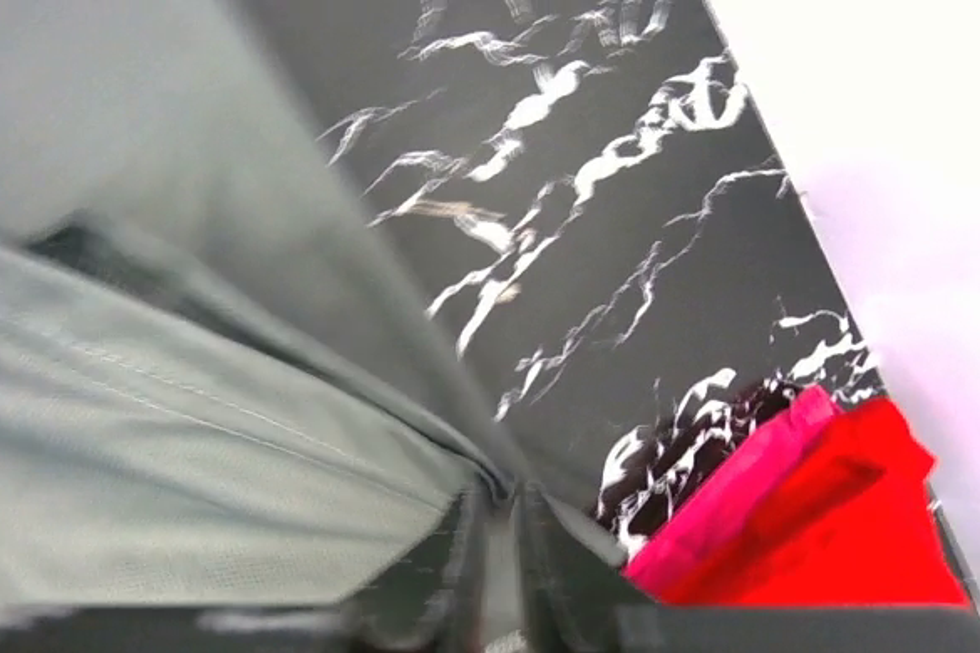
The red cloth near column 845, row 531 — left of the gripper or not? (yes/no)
No
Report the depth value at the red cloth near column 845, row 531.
The camera depth at the red cloth near column 845, row 531 is 23.9 centimetres.
